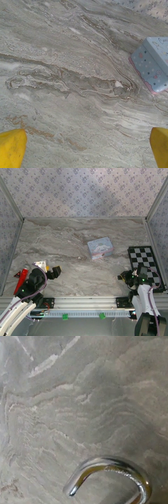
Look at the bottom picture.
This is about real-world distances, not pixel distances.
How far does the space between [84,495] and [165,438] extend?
0.06m

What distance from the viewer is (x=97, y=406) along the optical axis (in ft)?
0.31

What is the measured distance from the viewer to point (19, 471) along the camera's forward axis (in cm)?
16.4

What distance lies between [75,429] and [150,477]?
0.04 meters

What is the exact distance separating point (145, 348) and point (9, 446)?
0.12 meters

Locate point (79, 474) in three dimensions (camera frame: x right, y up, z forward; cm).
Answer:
(-0.2, -2.3, 10.4)

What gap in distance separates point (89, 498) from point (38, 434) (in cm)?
4.2

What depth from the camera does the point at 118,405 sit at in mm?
87

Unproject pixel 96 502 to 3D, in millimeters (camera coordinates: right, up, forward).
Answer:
(6, -39, 114)

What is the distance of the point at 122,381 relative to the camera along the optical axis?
0.269 ft

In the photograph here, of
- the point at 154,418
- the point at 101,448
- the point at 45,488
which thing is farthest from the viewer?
the point at 45,488

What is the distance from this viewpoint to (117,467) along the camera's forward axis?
0.09 metres

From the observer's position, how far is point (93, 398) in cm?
9.4

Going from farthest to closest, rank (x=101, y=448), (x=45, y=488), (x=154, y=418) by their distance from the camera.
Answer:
1. (x=45, y=488)
2. (x=101, y=448)
3. (x=154, y=418)

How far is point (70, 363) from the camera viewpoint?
0.10 m

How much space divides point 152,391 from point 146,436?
0.054 feet

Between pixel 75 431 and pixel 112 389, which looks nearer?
pixel 112 389

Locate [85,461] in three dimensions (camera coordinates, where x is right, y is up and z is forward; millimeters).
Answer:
(1, -18, 107)

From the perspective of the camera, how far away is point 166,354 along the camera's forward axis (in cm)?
6.8

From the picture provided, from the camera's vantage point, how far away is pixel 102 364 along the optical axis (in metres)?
0.09

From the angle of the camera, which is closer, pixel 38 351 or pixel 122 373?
pixel 122 373
